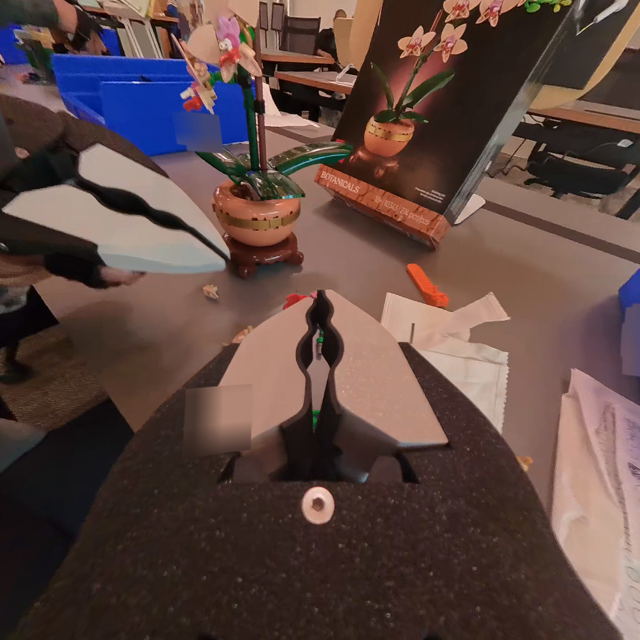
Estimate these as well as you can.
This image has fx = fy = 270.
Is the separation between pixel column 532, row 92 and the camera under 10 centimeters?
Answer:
No.
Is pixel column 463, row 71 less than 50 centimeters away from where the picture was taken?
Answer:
Yes.
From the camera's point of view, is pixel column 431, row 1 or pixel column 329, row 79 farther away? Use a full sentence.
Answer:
Comparing pixel column 329, row 79 with pixel column 431, row 1, the object at greater depth is pixel column 329, row 79.
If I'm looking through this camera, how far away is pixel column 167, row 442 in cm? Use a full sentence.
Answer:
From the viewpoint of this photo, pixel column 167, row 442 is 6.4 centimeters away.
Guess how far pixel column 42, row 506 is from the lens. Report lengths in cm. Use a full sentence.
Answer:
Pixel column 42, row 506 sits 22.8 centimeters from the camera.
